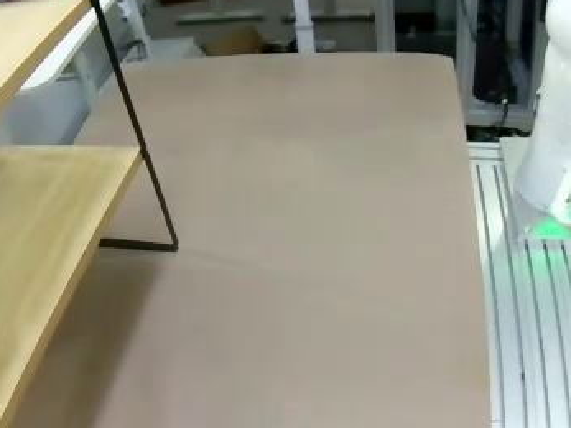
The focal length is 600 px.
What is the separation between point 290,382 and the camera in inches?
22.87

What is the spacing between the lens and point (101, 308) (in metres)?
0.670

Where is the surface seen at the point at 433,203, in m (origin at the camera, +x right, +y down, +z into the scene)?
(0.187, -0.016, 0.742)

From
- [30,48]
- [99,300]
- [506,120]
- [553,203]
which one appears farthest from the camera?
[506,120]

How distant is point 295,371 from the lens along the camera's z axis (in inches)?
23.26

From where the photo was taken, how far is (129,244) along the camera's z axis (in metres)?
0.735

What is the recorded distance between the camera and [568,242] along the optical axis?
0.861 meters

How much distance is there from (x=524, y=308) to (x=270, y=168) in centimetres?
40.4

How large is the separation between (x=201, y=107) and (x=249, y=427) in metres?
0.553

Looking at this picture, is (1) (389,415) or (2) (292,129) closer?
(1) (389,415)

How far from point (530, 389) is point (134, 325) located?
500 mm

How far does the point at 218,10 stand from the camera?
3.415m

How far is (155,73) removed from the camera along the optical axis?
1038mm

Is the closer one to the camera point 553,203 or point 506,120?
point 553,203

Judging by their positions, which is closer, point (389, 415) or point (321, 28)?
point (389, 415)

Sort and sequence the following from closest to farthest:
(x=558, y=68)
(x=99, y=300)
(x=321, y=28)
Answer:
1. (x=99, y=300)
2. (x=558, y=68)
3. (x=321, y=28)

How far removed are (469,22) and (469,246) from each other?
144.4cm

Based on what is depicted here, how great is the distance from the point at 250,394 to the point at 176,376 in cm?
8.2

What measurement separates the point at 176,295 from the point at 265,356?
0.136m

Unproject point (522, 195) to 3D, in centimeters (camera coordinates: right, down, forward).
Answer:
(38.8, -3.7, 93.0)

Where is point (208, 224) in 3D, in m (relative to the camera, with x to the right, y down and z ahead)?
(-0.097, 0.013, 0.752)

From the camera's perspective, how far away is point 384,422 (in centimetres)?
54.2

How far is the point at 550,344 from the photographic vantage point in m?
0.742
